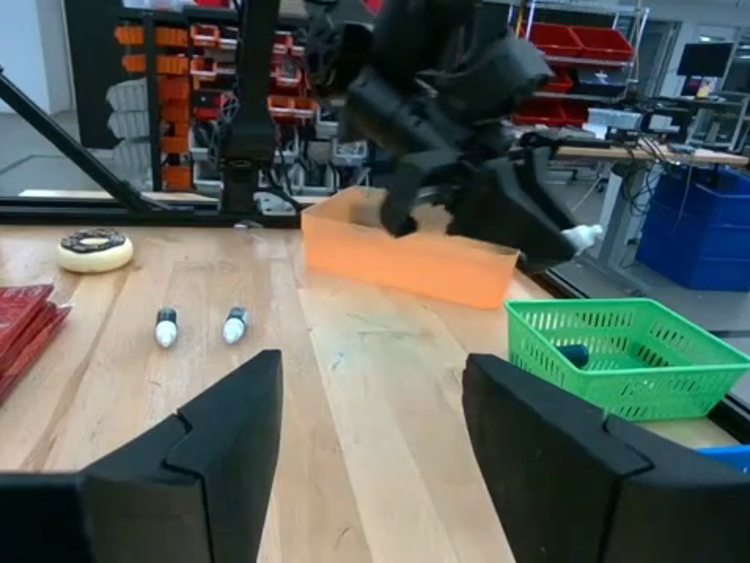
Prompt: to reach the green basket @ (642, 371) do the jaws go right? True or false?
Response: True

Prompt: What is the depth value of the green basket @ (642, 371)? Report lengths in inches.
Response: 14.2 inches

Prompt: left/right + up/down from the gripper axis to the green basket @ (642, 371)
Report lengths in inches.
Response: Right by 8.6 inches / down by 5.2 inches

